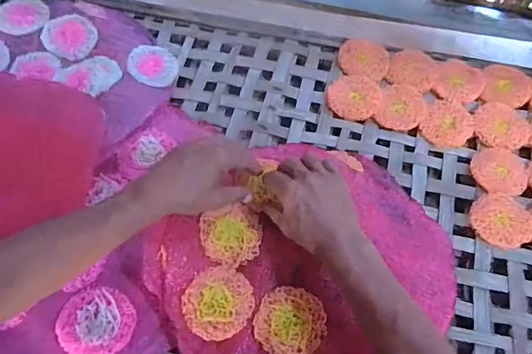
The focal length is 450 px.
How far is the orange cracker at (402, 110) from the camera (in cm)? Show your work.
Edge pixels: (409, 86), (392, 129)
True size ~ 6.9 cm
Size in pixels = sqrt((409 - 392)**2 + (129 - 86)**2) = 46 px
Distance = focal length * true size / size in pixels = 450 * 6.9 / 46 = 67.5 cm
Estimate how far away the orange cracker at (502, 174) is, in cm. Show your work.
Edge pixels: (470, 171), (527, 171)
True size ~ 7.9 cm
Size in pixels = 527 - 470 = 57 px
Distance = focal length * true size / size in pixels = 450 * 7.9 / 57 = 62.4 cm
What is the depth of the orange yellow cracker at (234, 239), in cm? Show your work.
Edge pixels: (235, 204), (235, 267)
True size ~ 7.5 cm
Size in pixels = 267 - 204 = 63 px
Distance = focal length * true size / size in pixels = 450 * 7.5 / 63 = 53.6 cm
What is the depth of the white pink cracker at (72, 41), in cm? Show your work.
Edge pixels: (40, 37), (98, 37)
True size ~ 8.8 cm
Size in pixels = 98 - 40 = 58 px
Distance = focal length * true size / size in pixels = 450 * 8.8 / 58 = 68.3 cm
